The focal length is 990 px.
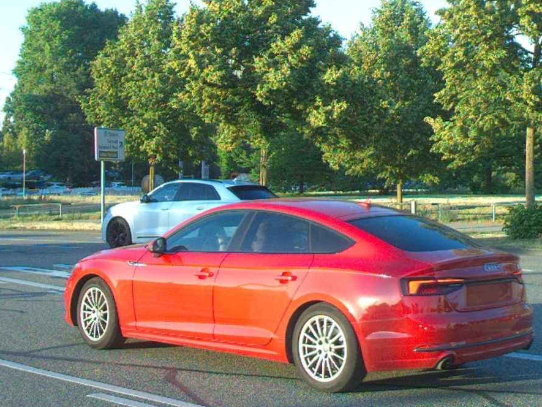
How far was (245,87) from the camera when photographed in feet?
107

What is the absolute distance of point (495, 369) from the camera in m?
6.69

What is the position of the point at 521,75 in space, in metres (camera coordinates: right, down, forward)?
(6.69, -3.25, 25.93)

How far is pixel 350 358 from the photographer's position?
23.5 feet

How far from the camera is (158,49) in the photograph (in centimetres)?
4413

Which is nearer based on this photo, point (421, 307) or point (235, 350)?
point (421, 307)

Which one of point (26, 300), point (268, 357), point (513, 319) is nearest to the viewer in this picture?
point (513, 319)

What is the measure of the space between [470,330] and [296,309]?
147cm

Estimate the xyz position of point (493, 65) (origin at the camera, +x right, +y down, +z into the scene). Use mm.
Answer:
(5906, -3482, 25800)

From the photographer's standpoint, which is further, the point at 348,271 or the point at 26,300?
the point at 26,300

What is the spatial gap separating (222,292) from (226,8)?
2506cm

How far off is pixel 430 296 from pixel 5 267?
13.5 metres

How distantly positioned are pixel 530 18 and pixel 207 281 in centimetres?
1826

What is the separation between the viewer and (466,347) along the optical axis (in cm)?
667

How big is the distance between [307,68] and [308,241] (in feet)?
84.9

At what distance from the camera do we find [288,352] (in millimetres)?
7672

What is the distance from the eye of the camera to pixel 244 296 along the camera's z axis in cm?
796

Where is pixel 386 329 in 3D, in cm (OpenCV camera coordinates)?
(82, 85, 696)

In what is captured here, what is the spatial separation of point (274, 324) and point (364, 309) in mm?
937

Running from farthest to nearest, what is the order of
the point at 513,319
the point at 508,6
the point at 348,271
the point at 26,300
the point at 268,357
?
the point at 508,6 → the point at 26,300 → the point at 268,357 → the point at 348,271 → the point at 513,319

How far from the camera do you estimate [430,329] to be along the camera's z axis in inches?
267

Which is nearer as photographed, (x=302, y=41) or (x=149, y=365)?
(x=149, y=365)

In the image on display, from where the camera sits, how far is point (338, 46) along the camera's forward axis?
3358cm
